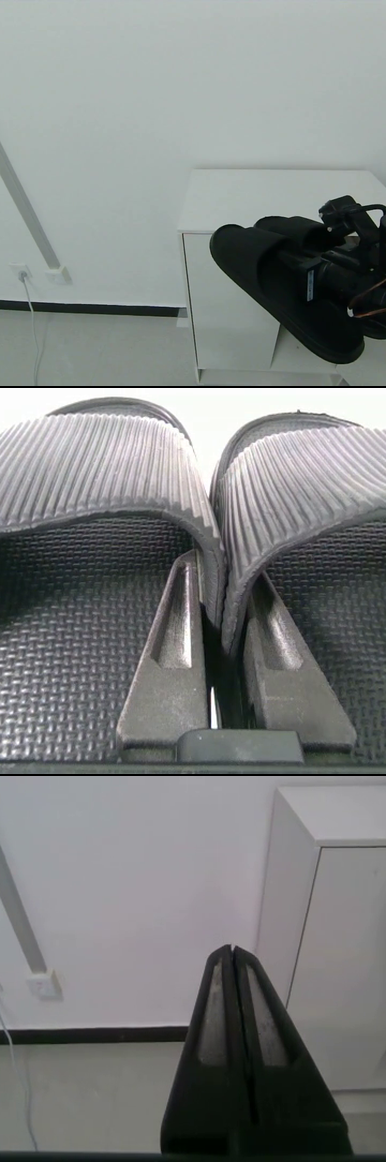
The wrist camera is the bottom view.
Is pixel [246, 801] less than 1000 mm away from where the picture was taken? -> yes
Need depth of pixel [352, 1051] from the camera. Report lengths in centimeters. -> 78.7 cm
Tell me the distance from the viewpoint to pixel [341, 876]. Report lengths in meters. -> 0.485 m
